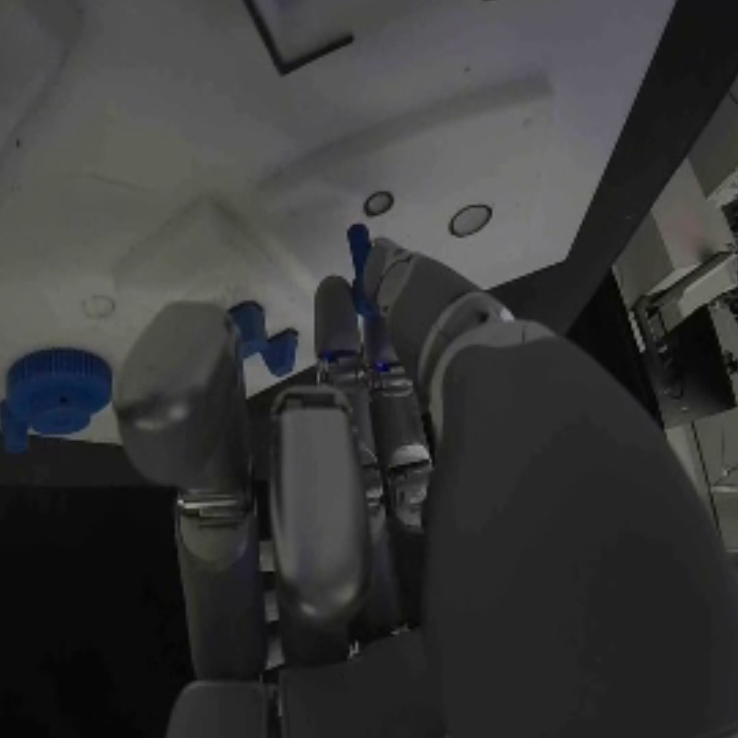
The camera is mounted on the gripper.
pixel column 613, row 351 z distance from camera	121.7 cm.
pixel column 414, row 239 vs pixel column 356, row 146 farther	Pixel column 414, row 239.
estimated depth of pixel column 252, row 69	8.8 cm.
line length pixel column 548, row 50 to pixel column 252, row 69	9.3 cm.
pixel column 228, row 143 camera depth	10.5 cm.
